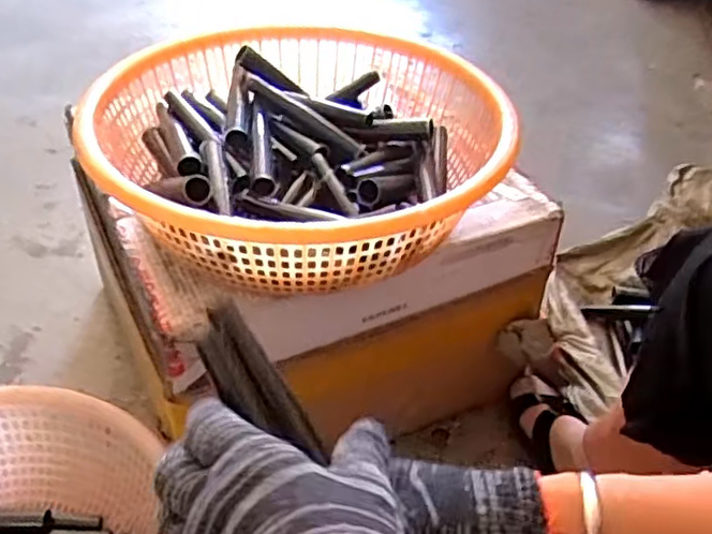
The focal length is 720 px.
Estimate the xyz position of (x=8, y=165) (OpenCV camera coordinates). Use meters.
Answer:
(-0.623, -0.181, 1.287)

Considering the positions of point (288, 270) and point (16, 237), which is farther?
point (16, 237)

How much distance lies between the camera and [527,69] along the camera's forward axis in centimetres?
162.3

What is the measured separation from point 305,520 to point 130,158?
1.990 feet

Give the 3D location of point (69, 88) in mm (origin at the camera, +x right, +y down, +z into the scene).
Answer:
(-583, -363, 1462)

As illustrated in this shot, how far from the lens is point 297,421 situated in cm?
37.3

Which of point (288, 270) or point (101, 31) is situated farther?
point (101, 31)

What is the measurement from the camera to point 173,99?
2.474 ft

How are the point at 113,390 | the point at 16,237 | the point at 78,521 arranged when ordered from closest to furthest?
the point at 78,521 → the point at 113,390 → the point at 16,237

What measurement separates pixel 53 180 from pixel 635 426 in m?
1.04

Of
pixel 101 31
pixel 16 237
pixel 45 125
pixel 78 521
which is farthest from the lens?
pixel 101 31

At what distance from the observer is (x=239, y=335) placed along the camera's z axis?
1.221 feet

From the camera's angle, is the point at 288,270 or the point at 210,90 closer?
the point at 288,270

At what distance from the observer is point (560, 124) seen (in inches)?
58.38

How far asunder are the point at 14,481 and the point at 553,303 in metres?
0.72

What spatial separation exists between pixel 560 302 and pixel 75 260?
2.407ft

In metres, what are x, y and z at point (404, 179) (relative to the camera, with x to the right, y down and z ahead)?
(0.048, -0.086, 0.705)

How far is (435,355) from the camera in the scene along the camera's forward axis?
0.83 meters

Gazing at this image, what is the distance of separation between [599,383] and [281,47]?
0.55 meters

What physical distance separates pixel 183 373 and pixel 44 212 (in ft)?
2.20

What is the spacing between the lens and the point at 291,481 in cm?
26.2

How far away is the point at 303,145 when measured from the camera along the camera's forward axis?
0.75 meters

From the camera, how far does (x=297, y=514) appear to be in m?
0.25
